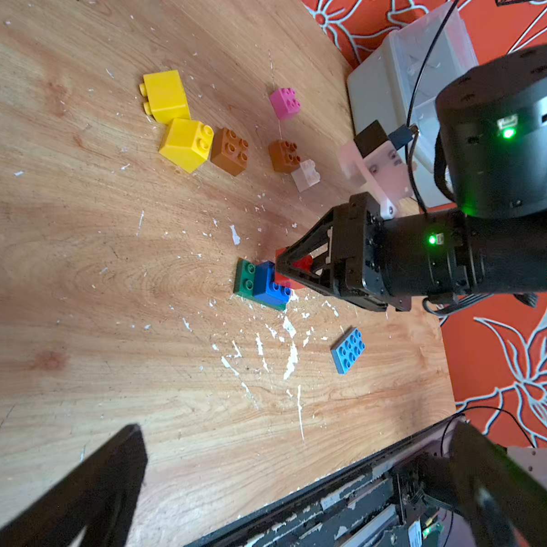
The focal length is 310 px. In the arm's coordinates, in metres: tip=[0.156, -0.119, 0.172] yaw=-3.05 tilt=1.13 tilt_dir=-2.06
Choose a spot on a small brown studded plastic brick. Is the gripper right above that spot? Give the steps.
Small brown studded plastic brick: at (282, 149)
Going straight down, the gripper lands at: (101, 419)
Error right in the image ≈ 0.137 m
Error up in the image ≈ 0.281 m
Image right, in the arm's axes = (cos(yaw), sin(yaw)) = (cos(-3.05), sin(-3.05)) = (-0.996, -0.091)
Image up, in the arm's axes = (-sin(yaw), cos(yaw)) = (0.091, -0.996)
Move = error right * image right + error up * image up = 0.137 * (-0.996, -0.091) + 0.281 * (0.091, -0.996) = (-0.111, -0.292) m
New position = tip + move = (0.156, -0.119) + (-0.111, -0.292) = (0.045, -0.411) m
Distance to move = sqrt((-0.111)^2 + (-0.292)^2) = 0.312 m
Lined up (within 0.02 m)? 0.312 >= 0.02, so no
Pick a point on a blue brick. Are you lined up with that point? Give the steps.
Blue brick: at (349, 348)
Going straight down, the gripper lands at: (101, 419)
Error right in the image ≈ 0.278 m
Error up in the image ≈ 0.069 m
Image right, in the arm's axes = (cos(yaw), sin(yaw)) = (cos(-3.05), sin(-3.05)) = (-0.996, -0.091)
Image up, in the arm's axes = (-sin(yaw), cos(yaw)) = (0.091, -0.996)
Move = error right * image right + error up * image up = 0.278 * (-0.996, -0.091) + 0.069 * (0.091, -0.996) = (-0.271, -0.094) m
New position = tip + move = (0.156, -0.119) + (-0.271, -0.094) = (-0.115, -0.213) m
Distance to move = sqrt((-0.271)^2 + (-0.094)^2) = 0.287 m
Lined up (within 0.02 m)? 0.287 >= 0.02, so no
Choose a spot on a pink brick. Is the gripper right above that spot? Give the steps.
Pink brick: at (285, 103)
Going straight down, the gripper lands at: (101, 419)
Error right in the image ≈ 0.139 m
Error up in the image ≈ 0.351 m
Image right, in the arm's axes = (cos(yaw), sin(yaw)) = (cos(-3.05), sin(-3.05)) = (-0.996, -0.091)
Image up, in the arm's axes = (-sin(yaw), cos(yaw)) = (0.091, -0.996)
Move = error right * image right + error up * image up = 0.139 * (-0.996, -0.091) + 0.351 * (0.091, -0.996) = (-0.107, -0.362) m
New position = tip + move = (0.156, -0.119) + (-0.107, -0.362) = (0.049, -0.481) m
Distance to move = sqrt((-0.107)^2 + (-0.362)^2) = 0.377 m
Lined up (within 0.02 m)? 0.377 >= 0.02, so no
